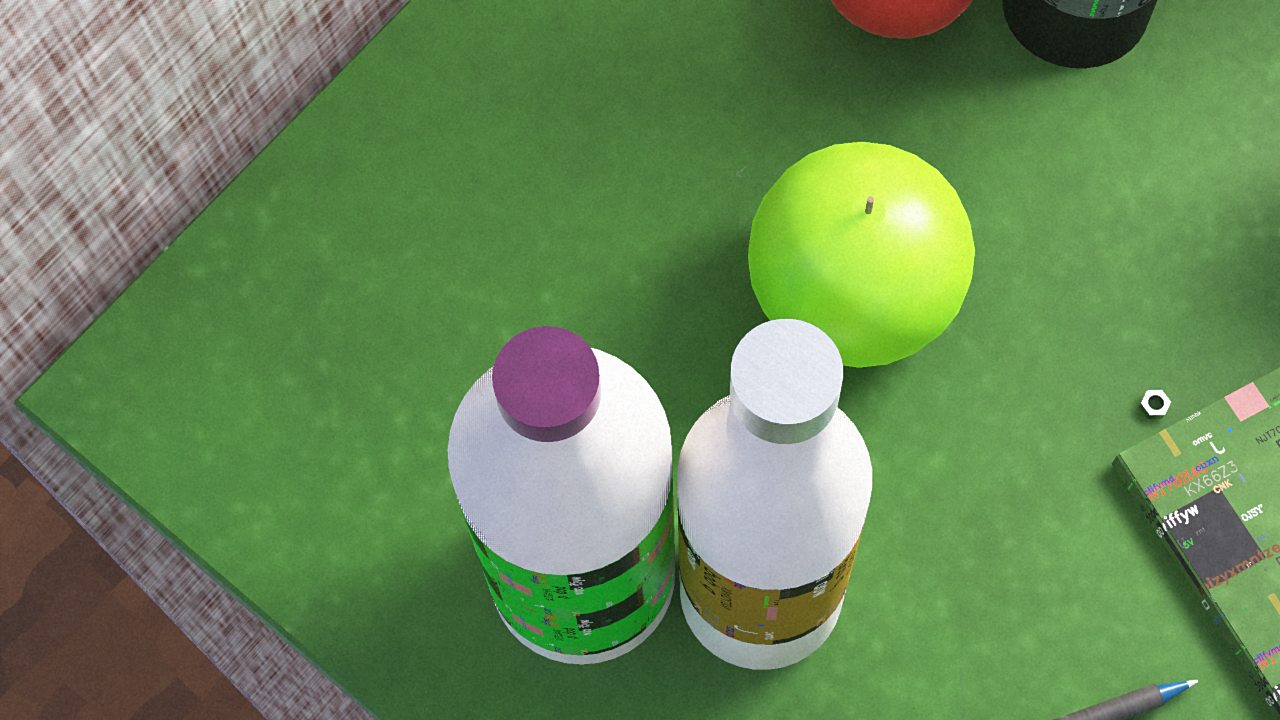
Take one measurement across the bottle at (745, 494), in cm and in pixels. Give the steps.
Real span: about 5.8 cm
Endpoints: (678, 494), (870, 494)
Span in the image = 870 - 678 = 192 px
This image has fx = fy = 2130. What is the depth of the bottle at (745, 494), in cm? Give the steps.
Depth = focal length * real span / span in the image = 2130 * 5.8 / 192 = 64.3 cm
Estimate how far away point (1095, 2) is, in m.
0.81
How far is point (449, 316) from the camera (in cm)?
82.7
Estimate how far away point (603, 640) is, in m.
0.75
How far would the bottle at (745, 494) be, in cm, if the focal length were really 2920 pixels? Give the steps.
Depth = focal length * real span / span in the image = 2920 * 5.8 / 192 = 88.2 cm
